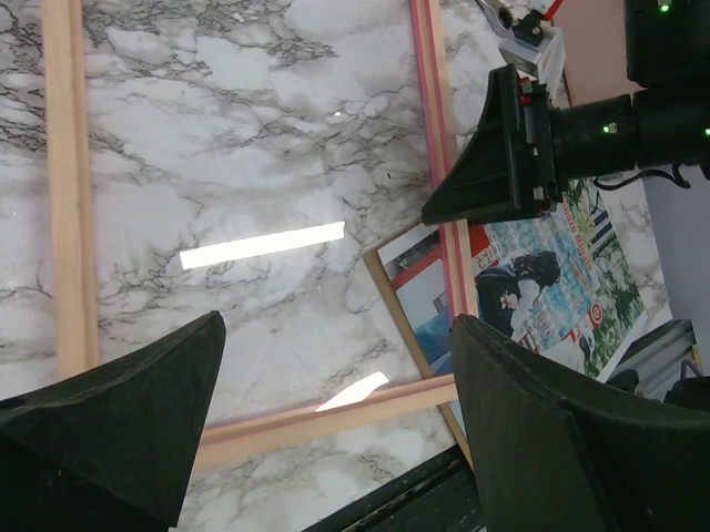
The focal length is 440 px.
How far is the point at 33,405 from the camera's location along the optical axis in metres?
0.07

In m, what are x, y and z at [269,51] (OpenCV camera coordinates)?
(-0.073, -0.180, 0.354)

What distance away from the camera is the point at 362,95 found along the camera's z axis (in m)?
0.40

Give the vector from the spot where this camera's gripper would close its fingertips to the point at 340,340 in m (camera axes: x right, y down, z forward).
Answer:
(-0.008, 0.038, 0.208)

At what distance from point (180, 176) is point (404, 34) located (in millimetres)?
282

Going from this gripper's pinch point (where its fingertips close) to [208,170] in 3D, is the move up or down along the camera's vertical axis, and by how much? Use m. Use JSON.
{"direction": "up", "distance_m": 0.092}

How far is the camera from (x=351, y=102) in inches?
15.48

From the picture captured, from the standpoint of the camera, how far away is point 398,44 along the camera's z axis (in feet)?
1.43

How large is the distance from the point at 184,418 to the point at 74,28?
0.29m

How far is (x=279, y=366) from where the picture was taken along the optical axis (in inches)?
12.84

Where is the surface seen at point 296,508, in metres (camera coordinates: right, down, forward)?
(-0.045, 0.176, 0.321)

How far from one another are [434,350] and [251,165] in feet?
0.75

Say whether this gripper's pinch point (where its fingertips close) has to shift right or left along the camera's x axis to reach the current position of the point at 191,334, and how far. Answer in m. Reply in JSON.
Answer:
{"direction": "left", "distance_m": 0.040}

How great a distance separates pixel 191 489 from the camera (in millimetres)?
283

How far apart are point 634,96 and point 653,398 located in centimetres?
50.6

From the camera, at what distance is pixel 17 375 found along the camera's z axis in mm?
242

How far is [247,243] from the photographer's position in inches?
12.77

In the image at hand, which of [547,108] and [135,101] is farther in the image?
[547,108]

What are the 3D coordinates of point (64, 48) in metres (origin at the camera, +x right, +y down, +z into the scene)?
(-0.182, -0.139, 0.267)

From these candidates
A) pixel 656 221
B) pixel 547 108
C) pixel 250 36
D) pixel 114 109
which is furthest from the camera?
pixel 656 221

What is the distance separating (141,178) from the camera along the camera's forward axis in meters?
0.29

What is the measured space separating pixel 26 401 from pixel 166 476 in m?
0.04

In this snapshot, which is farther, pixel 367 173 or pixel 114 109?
pixel 367 173

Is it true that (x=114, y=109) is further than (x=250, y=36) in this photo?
No

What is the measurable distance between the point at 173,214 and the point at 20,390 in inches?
5.35

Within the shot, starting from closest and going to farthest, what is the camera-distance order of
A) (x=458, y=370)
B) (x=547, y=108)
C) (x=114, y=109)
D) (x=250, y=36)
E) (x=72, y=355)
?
(x=458, y=370) < (x=72, y=355) < (x=114, y=109) < (x=547, y=108) < (x=250, y=36)

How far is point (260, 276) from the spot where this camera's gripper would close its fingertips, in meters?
0.19
